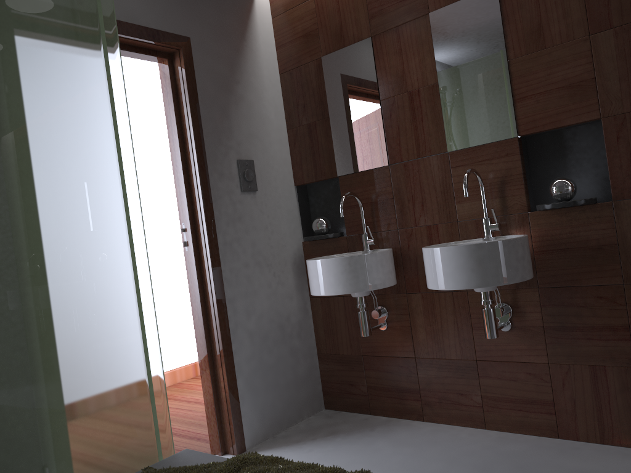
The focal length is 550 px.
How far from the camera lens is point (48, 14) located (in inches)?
52.2

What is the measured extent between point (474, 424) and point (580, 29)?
173 centimetres

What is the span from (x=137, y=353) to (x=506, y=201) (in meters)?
1.63

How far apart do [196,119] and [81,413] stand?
1.63 m

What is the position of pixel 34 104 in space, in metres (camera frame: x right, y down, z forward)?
(-0.66, -0.31, 1.28)

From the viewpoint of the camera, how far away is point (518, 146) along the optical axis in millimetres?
2276

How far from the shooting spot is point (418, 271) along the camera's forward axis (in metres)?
2.62

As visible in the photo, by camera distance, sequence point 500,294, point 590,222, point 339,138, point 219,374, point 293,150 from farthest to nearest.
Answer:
1. point 293,150
2. point 339,138
3. point 219,374
4. point 500,294
5. point 590,222

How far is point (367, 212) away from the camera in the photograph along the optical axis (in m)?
2.78

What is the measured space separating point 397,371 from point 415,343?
0.64 feet

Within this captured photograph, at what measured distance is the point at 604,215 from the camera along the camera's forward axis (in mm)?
2093

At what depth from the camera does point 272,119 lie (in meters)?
3.00

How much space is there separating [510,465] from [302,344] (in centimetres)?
125

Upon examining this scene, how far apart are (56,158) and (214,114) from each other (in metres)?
1.44

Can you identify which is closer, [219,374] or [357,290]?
[357,290]

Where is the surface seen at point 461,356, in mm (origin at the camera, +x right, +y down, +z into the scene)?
(675, 556, 2521)

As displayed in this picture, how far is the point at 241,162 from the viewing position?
277 centimetres

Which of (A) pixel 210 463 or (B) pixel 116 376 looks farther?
(B) pixel 116 376

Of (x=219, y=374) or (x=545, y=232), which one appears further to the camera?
(x=219, y=374)

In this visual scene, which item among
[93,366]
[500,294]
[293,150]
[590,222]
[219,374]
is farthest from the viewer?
[293,150]

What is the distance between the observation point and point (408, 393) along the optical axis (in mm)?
2719

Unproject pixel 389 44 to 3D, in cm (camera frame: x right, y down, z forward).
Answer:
(36, -92, 262)

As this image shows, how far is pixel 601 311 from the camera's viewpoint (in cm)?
213
